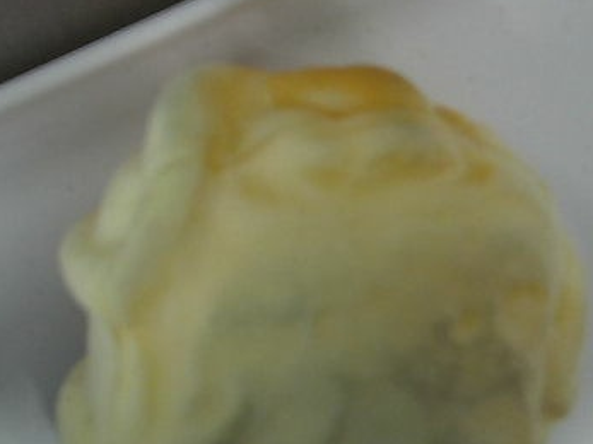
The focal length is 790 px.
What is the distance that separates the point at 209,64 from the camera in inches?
4.69

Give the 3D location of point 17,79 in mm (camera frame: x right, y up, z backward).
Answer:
(-42, 21, -116)

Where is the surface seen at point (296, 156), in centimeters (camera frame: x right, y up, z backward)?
(0.0, 0.8, -9.4)

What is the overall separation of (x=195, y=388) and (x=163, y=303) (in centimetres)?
1.0

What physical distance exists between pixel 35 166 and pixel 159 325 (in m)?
0.043

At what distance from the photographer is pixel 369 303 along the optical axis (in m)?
0.093

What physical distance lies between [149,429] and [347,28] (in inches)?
2.58

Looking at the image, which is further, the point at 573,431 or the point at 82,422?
the point at 573,431

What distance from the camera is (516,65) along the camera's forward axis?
0.416ft

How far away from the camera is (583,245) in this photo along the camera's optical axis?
0.455 feet

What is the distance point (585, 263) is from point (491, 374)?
0.053 meters

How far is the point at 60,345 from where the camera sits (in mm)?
132

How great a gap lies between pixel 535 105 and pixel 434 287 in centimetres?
5.0

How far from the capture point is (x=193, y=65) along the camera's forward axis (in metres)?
0.119

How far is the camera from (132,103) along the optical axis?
12.0 centimetres

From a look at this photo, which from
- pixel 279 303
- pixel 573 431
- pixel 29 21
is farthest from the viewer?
pixel 573 431

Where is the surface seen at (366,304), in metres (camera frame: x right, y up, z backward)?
(0.008, -0.009, -0.092)

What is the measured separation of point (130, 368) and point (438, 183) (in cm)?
4.2

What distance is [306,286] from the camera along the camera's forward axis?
9.2cm

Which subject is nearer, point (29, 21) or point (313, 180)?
point (313, 180)

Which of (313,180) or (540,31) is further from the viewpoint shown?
(540,31)

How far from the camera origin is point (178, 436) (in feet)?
0.300

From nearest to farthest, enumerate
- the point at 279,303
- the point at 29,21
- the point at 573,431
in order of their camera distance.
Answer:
1. the point at 279,303
2. the point at 29,21
3. the point at 573,431
